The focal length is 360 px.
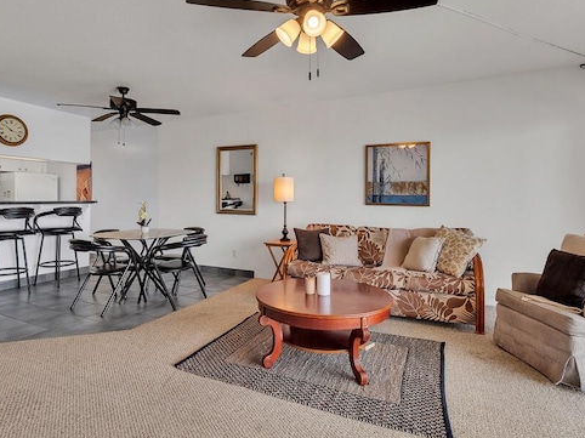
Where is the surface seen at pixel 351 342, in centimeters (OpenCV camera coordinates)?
(39, 80, 234)

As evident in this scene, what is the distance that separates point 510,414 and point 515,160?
2950mm

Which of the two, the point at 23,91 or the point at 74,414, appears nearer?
the point at 74,414

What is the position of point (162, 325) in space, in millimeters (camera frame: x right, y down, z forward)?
(-1197, 977, 3336)

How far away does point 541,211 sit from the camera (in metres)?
3.87

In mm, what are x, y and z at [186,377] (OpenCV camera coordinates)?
(-687, 1028, 2363)

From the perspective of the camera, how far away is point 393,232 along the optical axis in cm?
422

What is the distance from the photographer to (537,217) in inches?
153

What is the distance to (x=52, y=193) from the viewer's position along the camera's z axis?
22.5ft

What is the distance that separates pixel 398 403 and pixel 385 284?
1614 millimetres

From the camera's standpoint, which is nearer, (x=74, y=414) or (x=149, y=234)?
(x=74, y=414)

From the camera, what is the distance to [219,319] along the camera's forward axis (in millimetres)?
3517

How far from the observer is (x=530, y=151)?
12.7 ft

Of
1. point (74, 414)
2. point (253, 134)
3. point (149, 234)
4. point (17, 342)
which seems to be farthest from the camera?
point (253, 134)

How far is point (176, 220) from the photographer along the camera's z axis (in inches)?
244

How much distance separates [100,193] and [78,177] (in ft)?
1.75

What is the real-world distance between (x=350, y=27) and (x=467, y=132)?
85.1 inches

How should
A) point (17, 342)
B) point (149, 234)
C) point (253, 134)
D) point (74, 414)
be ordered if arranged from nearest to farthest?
point (74, 414)
point (17, 342)
point (149, 234)
point (253, 134)

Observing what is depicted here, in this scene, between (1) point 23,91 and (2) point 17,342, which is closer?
(2) point 17,342

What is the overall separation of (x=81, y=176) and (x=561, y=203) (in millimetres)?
8439

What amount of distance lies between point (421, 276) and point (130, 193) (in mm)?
6194

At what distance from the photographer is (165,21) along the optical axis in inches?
109

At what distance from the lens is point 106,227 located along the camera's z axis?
7746mm
